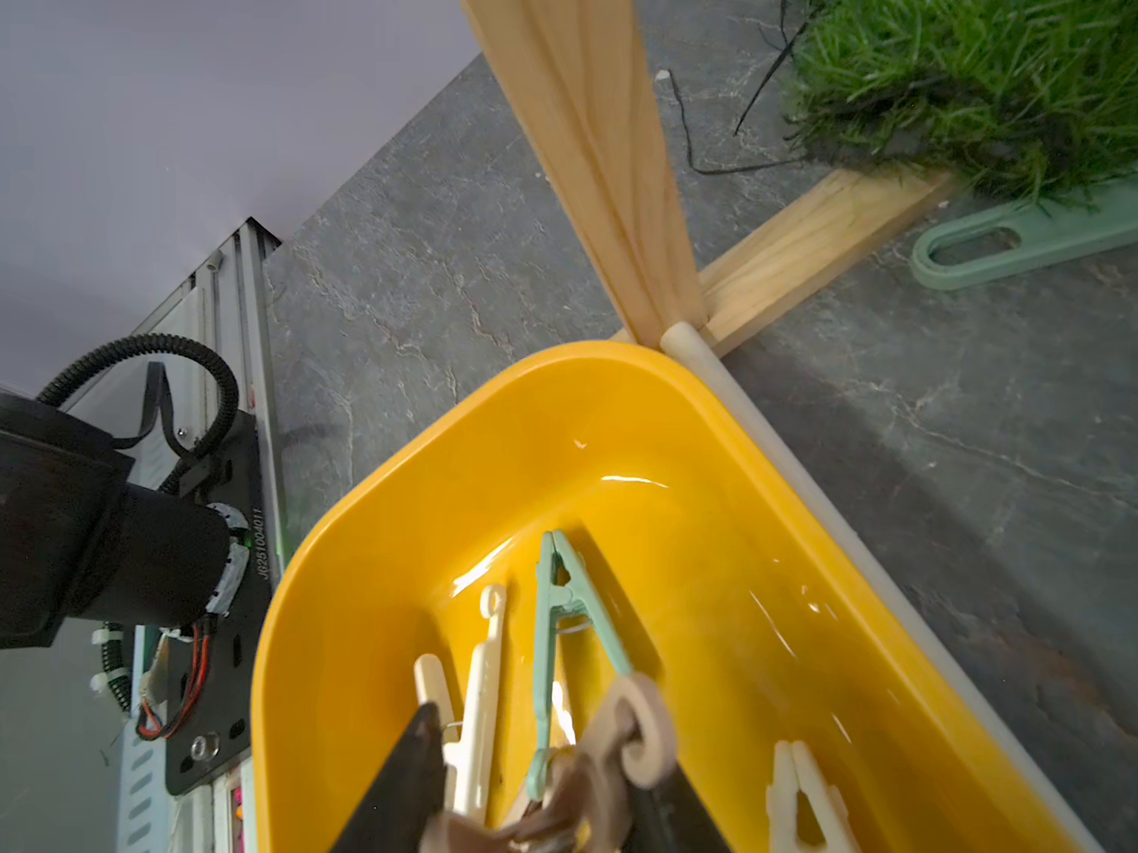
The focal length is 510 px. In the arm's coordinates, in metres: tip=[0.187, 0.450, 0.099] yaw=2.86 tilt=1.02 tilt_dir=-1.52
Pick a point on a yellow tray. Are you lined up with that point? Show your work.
Yellow tray: at (594, 445)
Spot straight below the gripper: (655, 731)
Error right in the image ≈ -0.008 m
Error up in the image ≈ 0.087 m
Image right, in the arm's axes = (cos(yaw), sin(yaw)) = (cos(2.86), sin(2.86)) = (-0.961, 0.278)
Image up, in the arm's axes = (-sin(yaw), cos(yaw)) = (-0.278, -0.961)
Move = error right * image right + error up * image up = -0.008 * (-0.961, 0.278) + 0.087 * (-0.278, -0.961) = (-0.016, -0.086) m
New position = tip + move = (0.187, 0.450) + (-0.016, -0.086) = (0.171, 0.364) m
Length of the move = sqrt((-0.016)^2 + (-0.086)^2) = 0.087 m
Lined up (within 0.02 m)? 0.087 >= 0.02, so no
